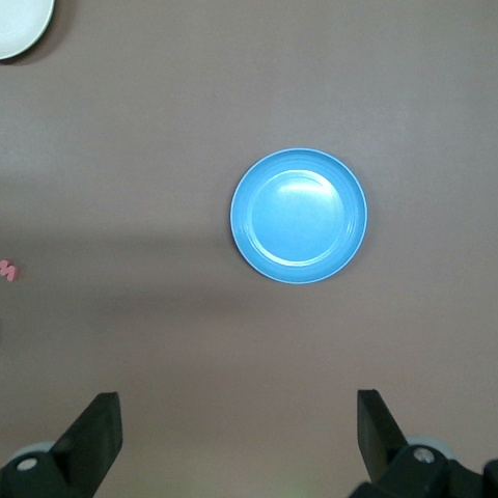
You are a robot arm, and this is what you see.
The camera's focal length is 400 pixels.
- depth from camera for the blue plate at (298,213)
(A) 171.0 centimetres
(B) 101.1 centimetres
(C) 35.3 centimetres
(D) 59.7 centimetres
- (D) 59.7 centimetres
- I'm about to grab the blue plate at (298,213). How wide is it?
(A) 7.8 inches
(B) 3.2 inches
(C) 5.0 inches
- (A) 7.8 inches
